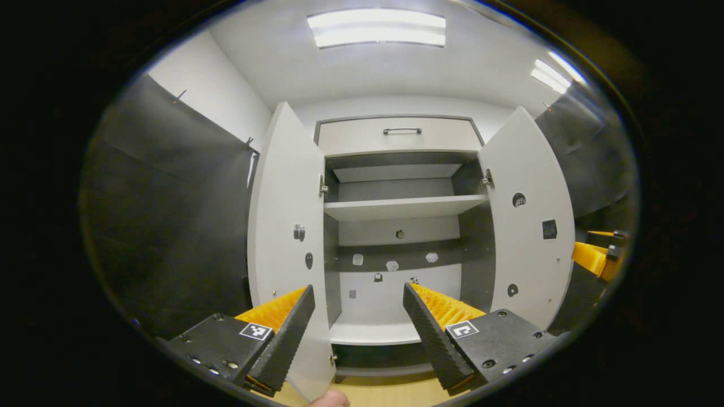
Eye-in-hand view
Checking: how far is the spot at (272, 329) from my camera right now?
7.1 cm

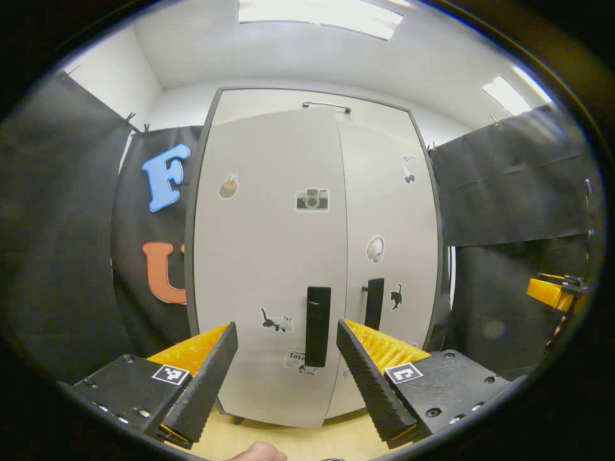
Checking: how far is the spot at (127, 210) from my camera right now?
67.2 cm

